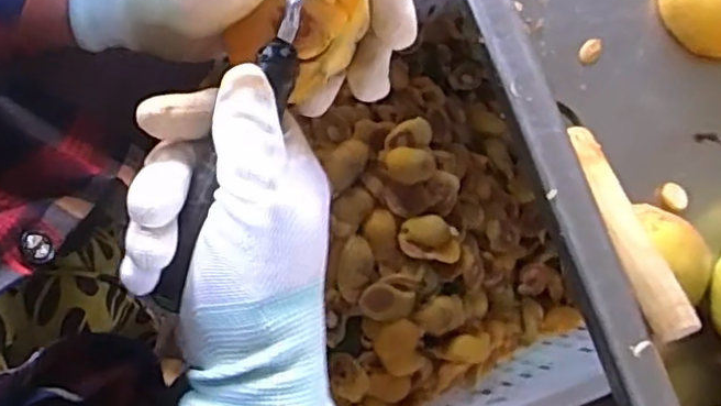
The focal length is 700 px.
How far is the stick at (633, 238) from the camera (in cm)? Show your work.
Endpoints: (584, 128), (681, 339)
Real span ≈ 11.5 cm
Apparent span = sqrt((681 - 584)^2 + (339 - 128)^2) = 232 px
Distance from the camera = focal length * real span / apparent span = 700 * 11.5 / 232 = 34.7 cm
